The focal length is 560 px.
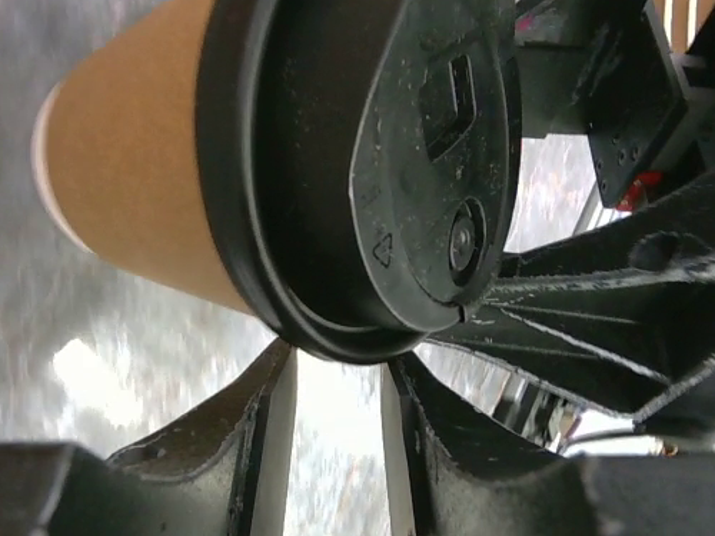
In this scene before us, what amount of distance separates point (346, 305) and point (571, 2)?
5.71 inches

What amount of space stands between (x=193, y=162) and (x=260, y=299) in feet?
0.07

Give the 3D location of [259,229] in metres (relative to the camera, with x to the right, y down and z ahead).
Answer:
(-0.014, -0.005, 0.078)

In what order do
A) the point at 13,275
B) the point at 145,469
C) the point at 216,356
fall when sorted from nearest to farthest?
1. the point at 145,469
2. the point at 13,275
3. the point at 216,356

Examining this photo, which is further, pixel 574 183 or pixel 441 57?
pixel 574 183

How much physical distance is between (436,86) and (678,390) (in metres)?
0.10

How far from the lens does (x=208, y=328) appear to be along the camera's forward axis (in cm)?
19.3

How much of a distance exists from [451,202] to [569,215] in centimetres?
44.8

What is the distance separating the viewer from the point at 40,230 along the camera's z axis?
0.480 feet

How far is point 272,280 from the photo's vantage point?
8.1cm

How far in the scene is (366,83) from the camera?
7.3 centimetres

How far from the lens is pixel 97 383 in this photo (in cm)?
16.2

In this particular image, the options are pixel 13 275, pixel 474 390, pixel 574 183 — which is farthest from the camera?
pixel 574 183

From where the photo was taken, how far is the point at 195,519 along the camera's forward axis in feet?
0.16

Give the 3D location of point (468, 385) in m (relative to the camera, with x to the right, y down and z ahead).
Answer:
(0.072, 0.076, 0.364)

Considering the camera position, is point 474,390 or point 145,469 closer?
point 145,469

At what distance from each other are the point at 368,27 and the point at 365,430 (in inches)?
9.01

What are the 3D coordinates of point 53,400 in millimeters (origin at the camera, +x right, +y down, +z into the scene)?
(-84, 37, 152)

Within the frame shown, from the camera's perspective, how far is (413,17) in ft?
0.27

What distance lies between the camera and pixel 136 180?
10.0cm

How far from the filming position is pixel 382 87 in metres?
0.08

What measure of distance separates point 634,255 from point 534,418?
35.6 centimetres

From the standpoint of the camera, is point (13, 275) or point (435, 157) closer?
point (435, 157)
